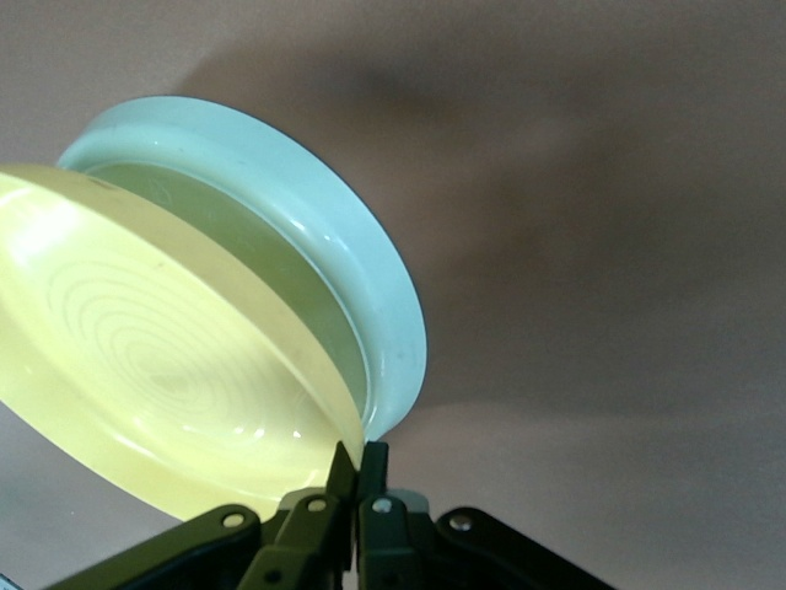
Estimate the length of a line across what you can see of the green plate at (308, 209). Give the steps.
True size ~ 14.7 cm
Opposite edges: (123, 103), (424, 371)
Size in the image = sqrt((424 - 123)**2 + (371 - 103)**2) = 403 px
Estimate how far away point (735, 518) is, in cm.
17.9
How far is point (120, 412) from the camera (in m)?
0.197
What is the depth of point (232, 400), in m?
0.171
